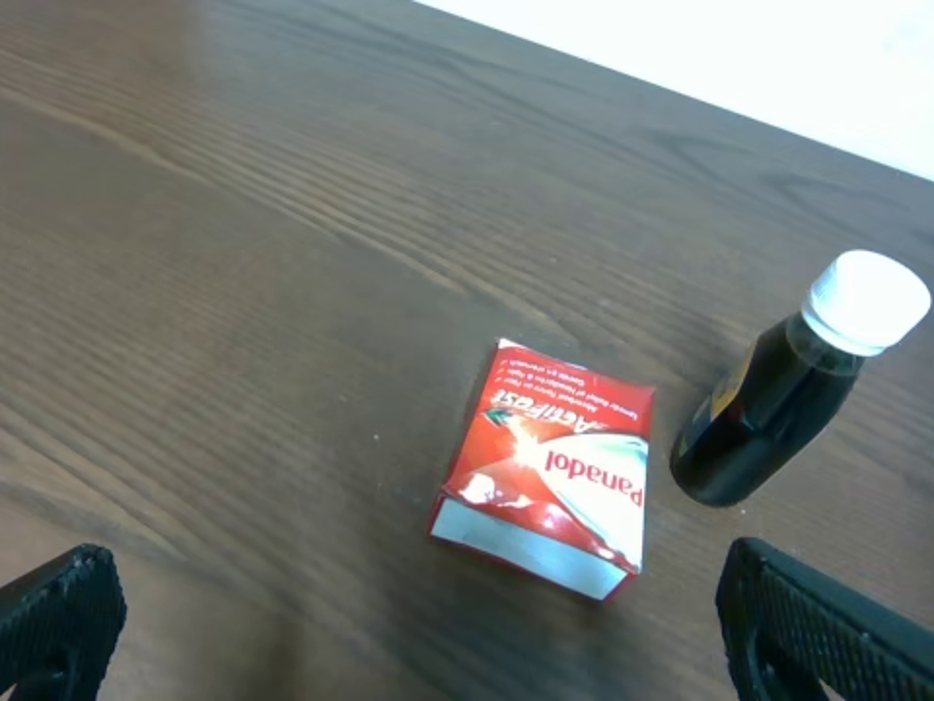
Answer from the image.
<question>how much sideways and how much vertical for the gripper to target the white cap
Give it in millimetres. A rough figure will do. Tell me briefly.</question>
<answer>Roughly 147 mm right and 1 mm up.</answer>
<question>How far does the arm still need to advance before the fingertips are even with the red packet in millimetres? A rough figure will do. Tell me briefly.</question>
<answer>Looks like 107 mm.</answer>
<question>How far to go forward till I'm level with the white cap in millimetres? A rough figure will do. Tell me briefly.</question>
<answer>Roughly 114 mm.</answer>
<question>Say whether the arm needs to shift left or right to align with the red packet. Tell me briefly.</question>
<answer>Looks like right.</answer>
